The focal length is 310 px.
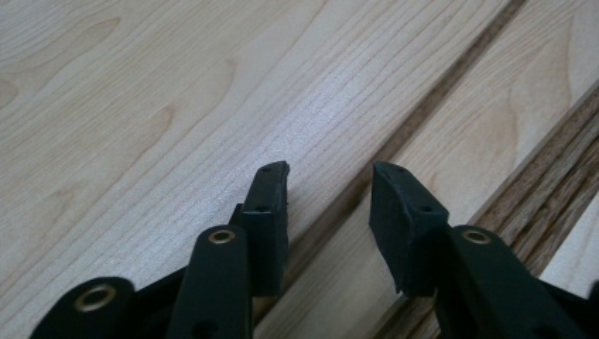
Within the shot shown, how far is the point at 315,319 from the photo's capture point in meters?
0.098

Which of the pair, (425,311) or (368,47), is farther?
(368,47)

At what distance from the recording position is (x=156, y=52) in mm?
136

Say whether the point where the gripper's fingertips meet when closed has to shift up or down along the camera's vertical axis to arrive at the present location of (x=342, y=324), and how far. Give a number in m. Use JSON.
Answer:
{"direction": "down", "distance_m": 0.043}

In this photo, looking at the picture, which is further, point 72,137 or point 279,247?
point 72,137

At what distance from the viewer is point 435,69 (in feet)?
0.431

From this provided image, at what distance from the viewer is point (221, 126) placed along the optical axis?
12.3 cm

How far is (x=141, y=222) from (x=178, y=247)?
1.7 centimetres

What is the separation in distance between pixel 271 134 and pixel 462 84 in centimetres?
8.3

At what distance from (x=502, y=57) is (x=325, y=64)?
0.255ft

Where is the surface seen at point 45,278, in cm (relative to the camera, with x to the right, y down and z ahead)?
(-8.6, 3.7, 10.3)

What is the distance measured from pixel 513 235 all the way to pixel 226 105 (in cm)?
11.6

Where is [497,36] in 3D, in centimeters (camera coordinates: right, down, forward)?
(9.1, -6.0, 13.7)

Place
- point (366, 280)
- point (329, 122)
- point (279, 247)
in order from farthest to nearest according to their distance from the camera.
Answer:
point (329, 122), point (366, 280), point (279, 247)

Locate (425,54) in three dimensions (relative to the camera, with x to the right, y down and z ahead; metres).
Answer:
(0.056, -0.051, 0.134)

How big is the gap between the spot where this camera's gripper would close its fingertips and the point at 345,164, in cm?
1.2

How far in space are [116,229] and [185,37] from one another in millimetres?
88

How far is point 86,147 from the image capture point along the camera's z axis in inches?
4.73

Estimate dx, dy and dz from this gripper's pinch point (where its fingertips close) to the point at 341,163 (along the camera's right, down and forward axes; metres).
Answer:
(0.006, -0.009, 0.004)

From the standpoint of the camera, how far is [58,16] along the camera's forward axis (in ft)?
0.471

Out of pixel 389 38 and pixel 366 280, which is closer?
pixel 366 280

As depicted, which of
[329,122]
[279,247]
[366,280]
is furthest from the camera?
[329,122]

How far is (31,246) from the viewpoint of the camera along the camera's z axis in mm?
107

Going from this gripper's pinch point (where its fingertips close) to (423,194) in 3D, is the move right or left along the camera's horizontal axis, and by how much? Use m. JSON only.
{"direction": "right", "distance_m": 0.021}

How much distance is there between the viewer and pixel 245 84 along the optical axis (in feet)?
0.425

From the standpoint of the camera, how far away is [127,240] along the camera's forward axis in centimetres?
10.8
